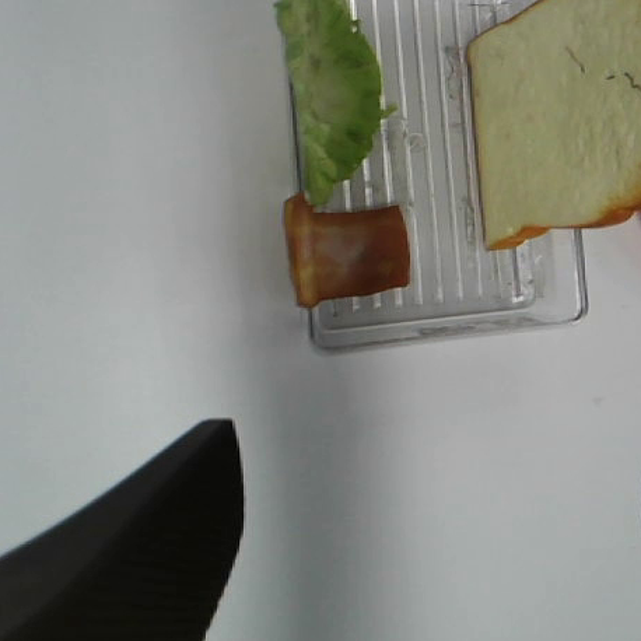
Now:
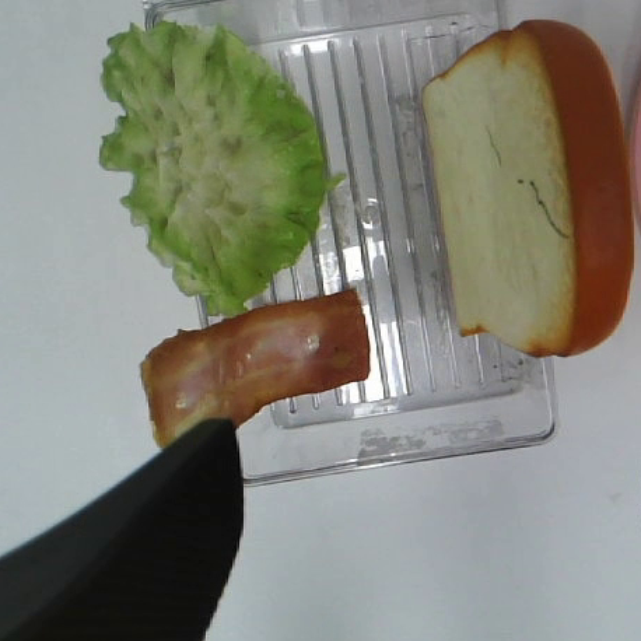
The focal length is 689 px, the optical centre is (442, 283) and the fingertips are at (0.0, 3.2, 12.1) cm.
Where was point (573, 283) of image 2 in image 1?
out of view
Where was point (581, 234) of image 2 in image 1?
out of view
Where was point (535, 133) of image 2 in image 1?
[635, 34]
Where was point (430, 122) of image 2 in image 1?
[478, 67]
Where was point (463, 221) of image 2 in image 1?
[515, 140]
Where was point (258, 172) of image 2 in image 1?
[329, 92]
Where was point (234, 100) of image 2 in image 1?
[318, 24]
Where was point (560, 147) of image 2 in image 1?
out of view
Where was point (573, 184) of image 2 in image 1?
out of view
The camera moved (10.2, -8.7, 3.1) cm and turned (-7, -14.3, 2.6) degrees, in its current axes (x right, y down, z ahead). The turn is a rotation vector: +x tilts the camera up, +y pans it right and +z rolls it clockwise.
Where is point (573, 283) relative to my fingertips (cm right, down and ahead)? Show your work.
Match in image 1: out of view, so can't triangulate
Depth ≈ 18.7 cm
Right of the camera = (x - centre x) * depth / focal length = (573 - 442) * 18.7 / 689 = 3.6 cm
Down from the camera = (y - centre y) * depth / focal length = (283 - 283) * 18.7 / 689 = 0.0 cm
Offset = (right, down, depth) - fingertips = (3.6, 0.0, 18.7) - (0.0, 3.2, 12.1) = (3.6, -3.2, 6.6) cm
Would closing now pinch that exact spot? no
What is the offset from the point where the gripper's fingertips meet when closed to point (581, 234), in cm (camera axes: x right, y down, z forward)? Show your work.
Match in image 1: out of view, so can't triangulate
Depth ≈ 17.9 cm
Right of the camera = (x - centre x) * depth / focal length = (581 - 442) * 17.9 / 689 = 3.6 cm
Down from the camera = (y - centre y) * depth / focal length = (234 - 283) * 17.9 / 689 = -1.3 cm
Offset = (right, down, depth) - fingertips = (3.6, -1.3, 17.9) - (0.0, 3.2, 12.1) = (3.6, -4.5, 5.8) cm
Would closing now pinch that exact spot? no
